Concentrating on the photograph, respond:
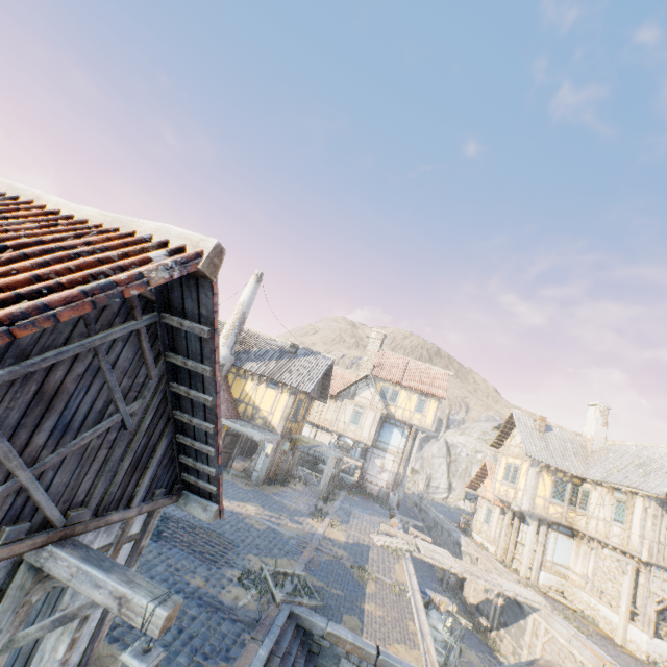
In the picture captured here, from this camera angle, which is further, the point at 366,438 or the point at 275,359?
the point at 366,438

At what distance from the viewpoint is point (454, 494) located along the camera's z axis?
56656 millimetres

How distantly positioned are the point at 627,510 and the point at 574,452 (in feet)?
16.1

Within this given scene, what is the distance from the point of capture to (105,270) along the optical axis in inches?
92.0

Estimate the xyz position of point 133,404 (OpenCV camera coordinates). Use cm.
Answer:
(-215, 77, 359)

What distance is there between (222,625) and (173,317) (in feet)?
25.0

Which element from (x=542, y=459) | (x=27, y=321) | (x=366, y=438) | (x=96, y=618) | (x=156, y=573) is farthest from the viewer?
(x=366, y=438)

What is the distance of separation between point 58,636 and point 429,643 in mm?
9772

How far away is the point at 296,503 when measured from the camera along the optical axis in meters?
18.4

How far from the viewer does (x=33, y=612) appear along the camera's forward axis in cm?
489

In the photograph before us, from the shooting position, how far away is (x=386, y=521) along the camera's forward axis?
22.0m

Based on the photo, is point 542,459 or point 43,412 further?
point 542,459

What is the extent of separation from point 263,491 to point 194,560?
30.2ft

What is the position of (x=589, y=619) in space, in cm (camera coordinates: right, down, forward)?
(1313, 1468, 1711)

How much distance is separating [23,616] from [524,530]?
27.4 meters

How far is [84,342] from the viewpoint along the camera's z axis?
2.81 m

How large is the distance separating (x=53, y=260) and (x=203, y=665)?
25.1 feet

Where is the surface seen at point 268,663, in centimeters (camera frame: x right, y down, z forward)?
(-136, 691, 698)

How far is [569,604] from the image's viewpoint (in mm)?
18141

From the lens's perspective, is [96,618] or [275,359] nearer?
[96,618]

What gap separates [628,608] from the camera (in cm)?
1595

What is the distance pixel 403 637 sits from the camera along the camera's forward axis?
376 inches

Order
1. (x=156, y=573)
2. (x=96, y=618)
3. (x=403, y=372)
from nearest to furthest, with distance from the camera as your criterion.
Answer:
(x=96, y=618) < (x=156, y=573) < (x=403, y=372)
